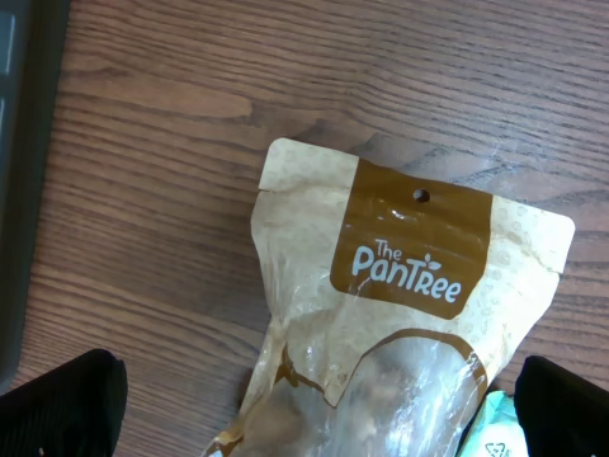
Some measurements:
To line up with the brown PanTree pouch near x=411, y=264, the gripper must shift right.
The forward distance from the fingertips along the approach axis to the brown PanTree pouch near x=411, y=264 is 0.09 m.
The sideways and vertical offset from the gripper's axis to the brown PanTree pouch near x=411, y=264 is 0.04 m to the right and 0.02 m down.
